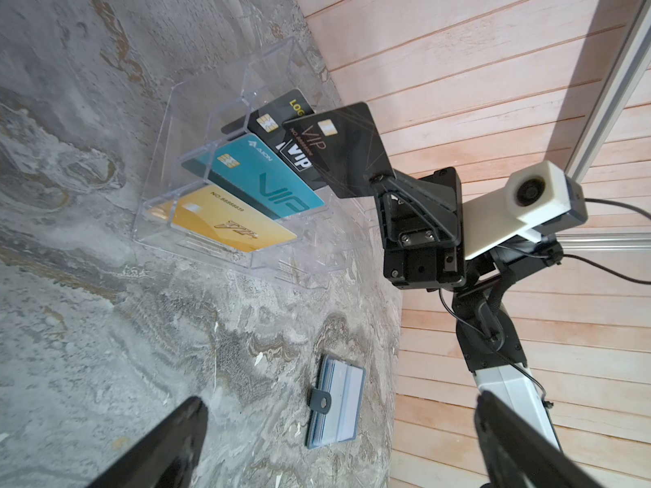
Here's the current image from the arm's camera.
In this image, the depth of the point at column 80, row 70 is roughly 0.150 m.
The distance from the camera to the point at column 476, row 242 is 0.230 m.
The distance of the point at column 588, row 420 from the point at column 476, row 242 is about 0.753 m.
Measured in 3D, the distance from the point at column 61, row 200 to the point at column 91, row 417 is 0.106 m.
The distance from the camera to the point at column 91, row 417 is 0.148 m.
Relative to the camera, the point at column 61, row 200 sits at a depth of 0.141 m.
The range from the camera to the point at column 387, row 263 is 0.256 m.
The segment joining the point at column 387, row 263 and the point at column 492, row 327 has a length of 0.139 m.
